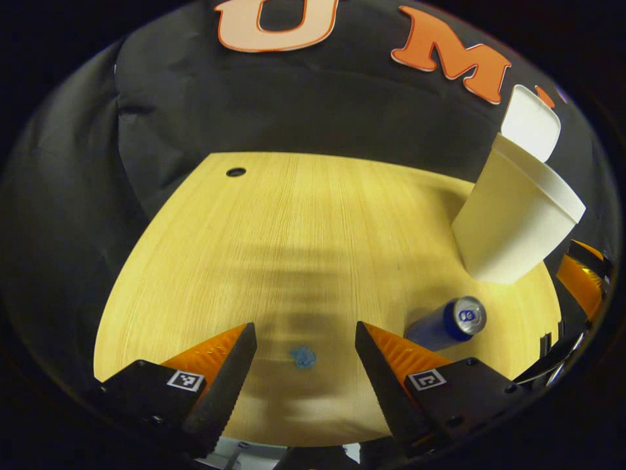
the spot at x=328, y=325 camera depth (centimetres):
21.8
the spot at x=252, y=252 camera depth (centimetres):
28.2
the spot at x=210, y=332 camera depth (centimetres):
19.1
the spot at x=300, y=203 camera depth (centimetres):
37.9
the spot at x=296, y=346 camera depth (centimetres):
19.5
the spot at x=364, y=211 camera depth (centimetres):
37.6
